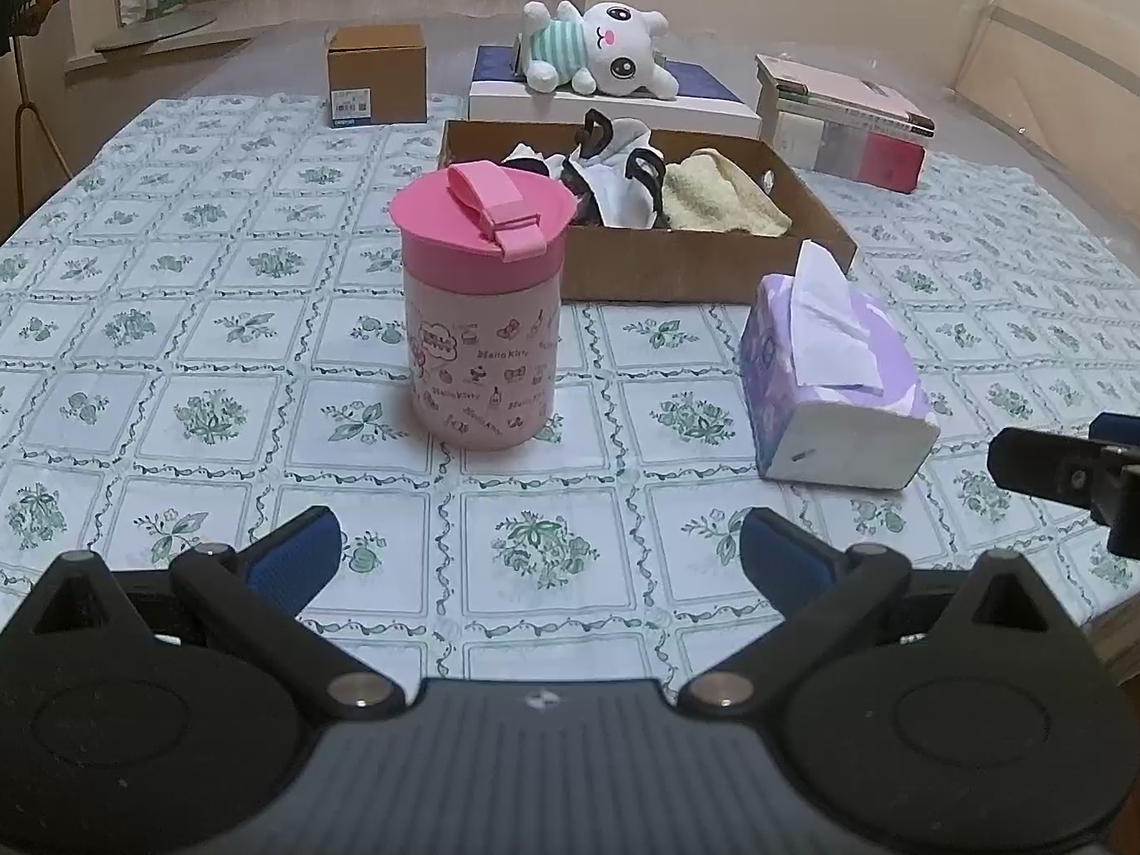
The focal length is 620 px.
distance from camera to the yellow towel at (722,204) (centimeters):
47.6
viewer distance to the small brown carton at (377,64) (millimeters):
670
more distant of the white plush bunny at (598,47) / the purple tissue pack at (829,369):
white plush bunny
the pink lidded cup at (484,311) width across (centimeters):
8.0
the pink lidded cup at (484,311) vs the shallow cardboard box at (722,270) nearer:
pink lidded cup
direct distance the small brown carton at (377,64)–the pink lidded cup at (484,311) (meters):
0.535
